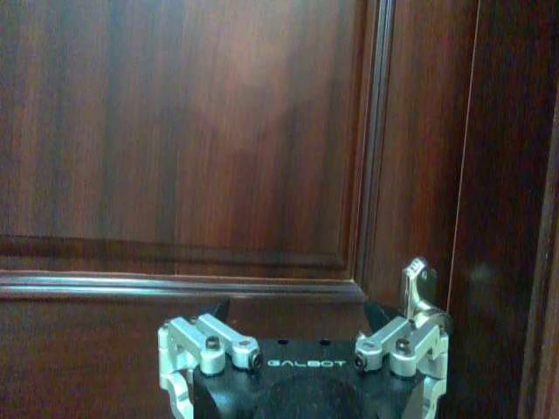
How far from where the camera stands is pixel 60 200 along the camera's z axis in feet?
0.898

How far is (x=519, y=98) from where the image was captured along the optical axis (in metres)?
0.297

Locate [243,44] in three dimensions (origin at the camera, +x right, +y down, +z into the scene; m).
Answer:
(-0.044, -0.134, 0.299)

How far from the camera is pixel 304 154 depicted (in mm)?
323

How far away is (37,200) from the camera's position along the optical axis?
0.885 feet

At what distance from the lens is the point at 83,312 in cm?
28.2

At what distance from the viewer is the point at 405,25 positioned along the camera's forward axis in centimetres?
33.3

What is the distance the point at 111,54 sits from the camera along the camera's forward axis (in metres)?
0.273

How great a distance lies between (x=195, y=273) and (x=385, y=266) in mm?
229

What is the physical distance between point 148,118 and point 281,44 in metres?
0.153

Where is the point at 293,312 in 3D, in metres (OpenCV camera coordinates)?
(0.010, 0.089, 0.329)

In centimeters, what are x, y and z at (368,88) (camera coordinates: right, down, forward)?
(9.9, -10.9, 33.2)

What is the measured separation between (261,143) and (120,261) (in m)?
0.175

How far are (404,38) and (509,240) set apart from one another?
0.676ft

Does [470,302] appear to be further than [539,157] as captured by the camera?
Yes

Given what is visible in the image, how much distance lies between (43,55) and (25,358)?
0.723ft

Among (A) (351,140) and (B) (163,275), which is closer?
(B) (163,275)

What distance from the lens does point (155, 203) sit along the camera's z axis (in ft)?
0.961

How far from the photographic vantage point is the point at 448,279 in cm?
36.7

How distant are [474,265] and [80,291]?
1.427ft

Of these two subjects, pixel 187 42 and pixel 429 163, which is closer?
pixel 187 42
